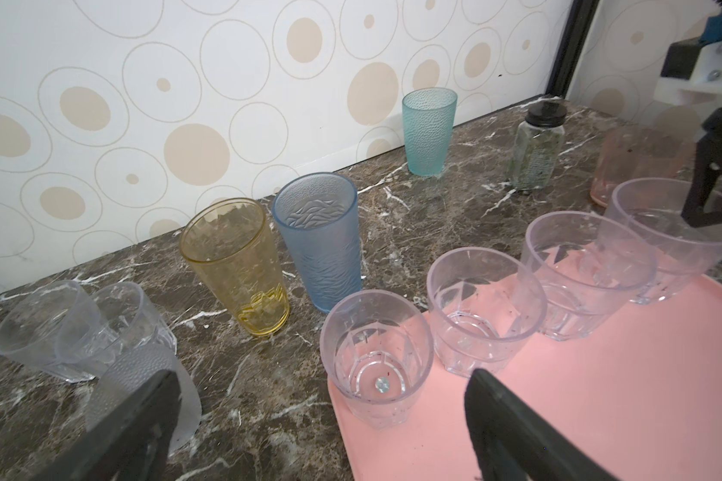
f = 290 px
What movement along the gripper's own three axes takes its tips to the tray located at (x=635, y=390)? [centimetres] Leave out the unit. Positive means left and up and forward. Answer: [-26.1, -13.5, +9.1]
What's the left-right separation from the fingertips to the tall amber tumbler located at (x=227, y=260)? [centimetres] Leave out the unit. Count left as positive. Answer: +7.7
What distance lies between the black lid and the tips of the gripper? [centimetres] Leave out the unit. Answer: 43.6
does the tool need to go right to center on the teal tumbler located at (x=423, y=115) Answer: yes
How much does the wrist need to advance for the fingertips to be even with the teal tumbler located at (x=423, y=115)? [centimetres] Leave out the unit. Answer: 38.1
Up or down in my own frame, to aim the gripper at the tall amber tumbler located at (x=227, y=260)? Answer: down
